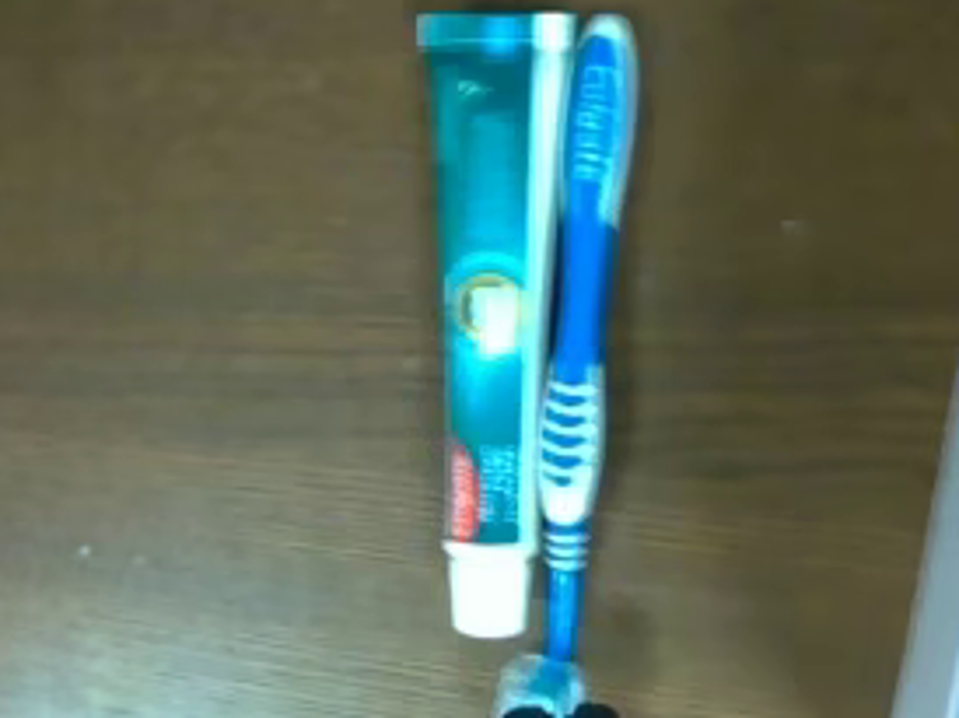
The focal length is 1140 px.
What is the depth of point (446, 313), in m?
0.267
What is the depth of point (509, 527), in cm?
26.6
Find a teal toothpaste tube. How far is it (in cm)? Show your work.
Position in the image: (495, 57)
Edges: (495, 15), (495, 635)
Apparent size = 635 - 15 = 620 px
Physical size ≈ 14.6 cm
Distance from the camera = focal length × physical size / apparent size = 1140 × 14.6 / 620 = 26.8 cm
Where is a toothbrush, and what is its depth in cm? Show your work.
Position in the image: (607, 64)
Edges: (548, 656), (611, 14)
Apparent size = √((611 - 548)² + (656 - 14)²) = 645 px
Physical size ≈ 15.4 cm
Distance from the camera = focal length × physical size / apparent size = 1140 × 15.4 / 645 = 27.2 cm
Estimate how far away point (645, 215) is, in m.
0.270
